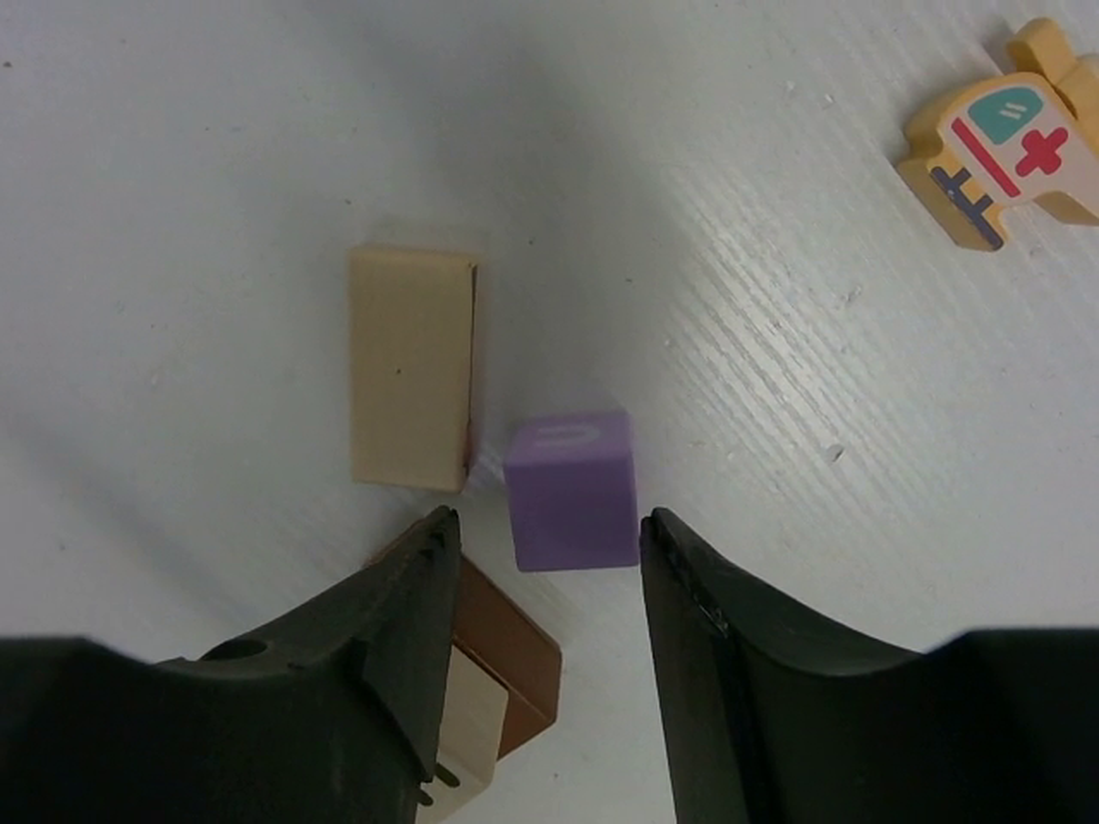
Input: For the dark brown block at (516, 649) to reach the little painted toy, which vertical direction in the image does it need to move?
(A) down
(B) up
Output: B
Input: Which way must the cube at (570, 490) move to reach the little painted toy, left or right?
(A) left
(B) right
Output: B
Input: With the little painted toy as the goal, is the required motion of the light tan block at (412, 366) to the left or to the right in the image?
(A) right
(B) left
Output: A
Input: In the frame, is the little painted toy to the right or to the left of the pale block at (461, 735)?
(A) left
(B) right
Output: B
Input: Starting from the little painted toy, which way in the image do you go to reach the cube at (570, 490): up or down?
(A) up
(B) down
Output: B
